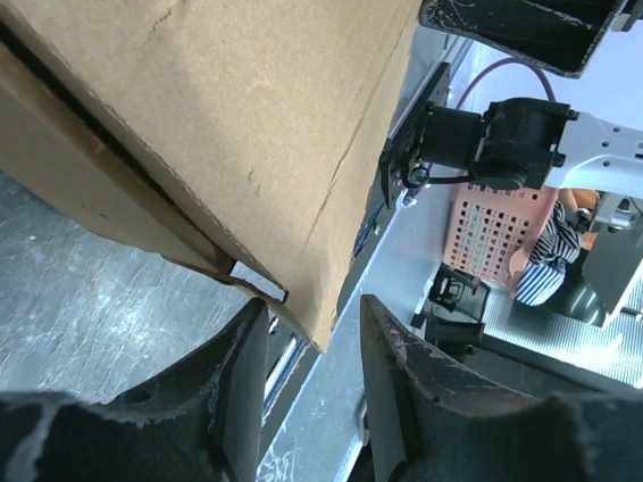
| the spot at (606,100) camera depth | 719 mm |
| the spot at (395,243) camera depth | 579 mm |
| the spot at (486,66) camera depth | 750 mm |
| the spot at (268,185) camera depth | 110 mm |
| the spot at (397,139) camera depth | 459 mm |
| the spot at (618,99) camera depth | 711 mm |
